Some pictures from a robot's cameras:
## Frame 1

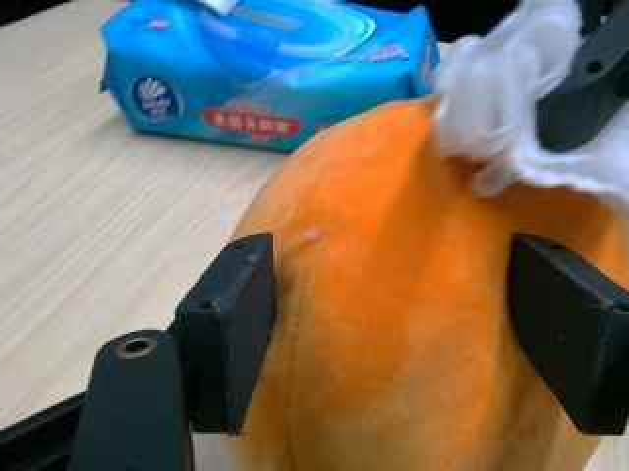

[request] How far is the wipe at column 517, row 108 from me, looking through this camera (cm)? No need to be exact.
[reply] 8
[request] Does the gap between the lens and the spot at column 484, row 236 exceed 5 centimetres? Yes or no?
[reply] yes
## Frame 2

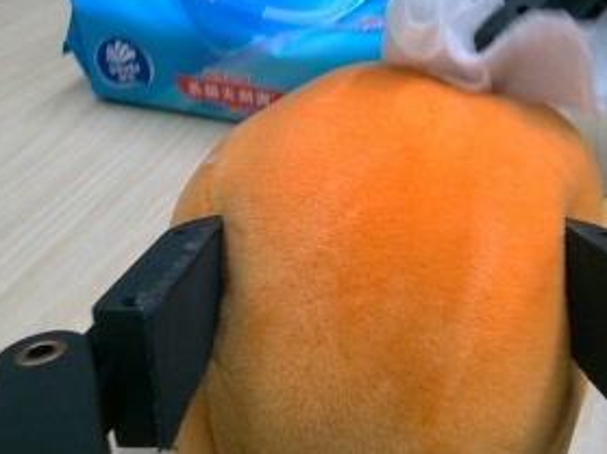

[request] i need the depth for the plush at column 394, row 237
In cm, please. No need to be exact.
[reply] 8
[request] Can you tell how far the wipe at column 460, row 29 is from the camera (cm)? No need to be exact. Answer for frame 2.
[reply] 11
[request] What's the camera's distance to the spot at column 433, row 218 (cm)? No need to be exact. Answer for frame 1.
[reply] 8
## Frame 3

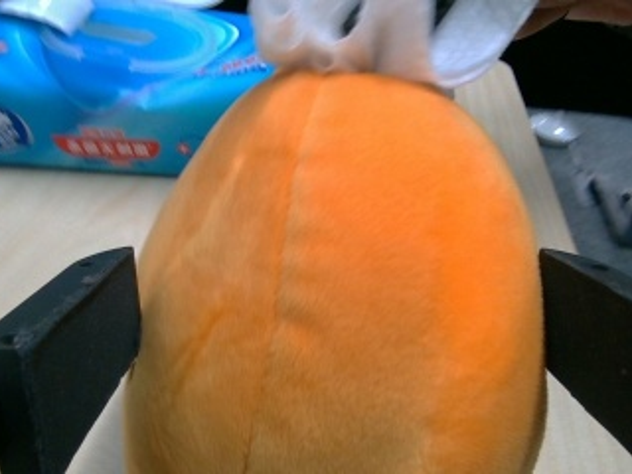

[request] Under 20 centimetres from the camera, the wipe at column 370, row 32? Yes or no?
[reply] yes
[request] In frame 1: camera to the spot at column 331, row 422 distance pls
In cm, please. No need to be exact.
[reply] 8
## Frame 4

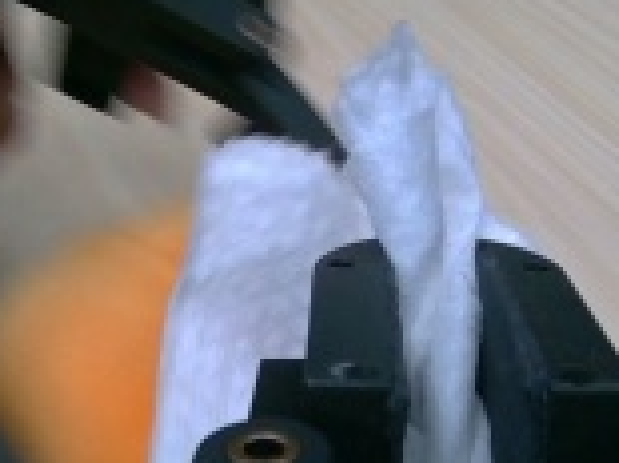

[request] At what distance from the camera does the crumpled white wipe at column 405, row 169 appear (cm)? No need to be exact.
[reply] 11
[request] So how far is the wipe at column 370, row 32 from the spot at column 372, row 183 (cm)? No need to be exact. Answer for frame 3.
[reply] 5
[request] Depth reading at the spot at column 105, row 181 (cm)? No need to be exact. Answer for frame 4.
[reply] 30
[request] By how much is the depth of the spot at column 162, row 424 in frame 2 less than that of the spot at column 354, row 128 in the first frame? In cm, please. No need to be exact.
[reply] 3
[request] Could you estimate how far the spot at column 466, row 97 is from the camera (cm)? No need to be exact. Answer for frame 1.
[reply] 8
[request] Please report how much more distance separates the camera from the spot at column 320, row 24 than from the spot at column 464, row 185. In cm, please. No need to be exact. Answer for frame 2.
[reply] 17
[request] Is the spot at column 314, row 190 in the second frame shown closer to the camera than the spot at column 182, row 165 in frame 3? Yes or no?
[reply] yes
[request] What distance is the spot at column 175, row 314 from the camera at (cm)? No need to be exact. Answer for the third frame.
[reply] 8
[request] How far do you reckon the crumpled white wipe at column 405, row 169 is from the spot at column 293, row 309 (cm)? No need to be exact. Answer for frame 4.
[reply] 2
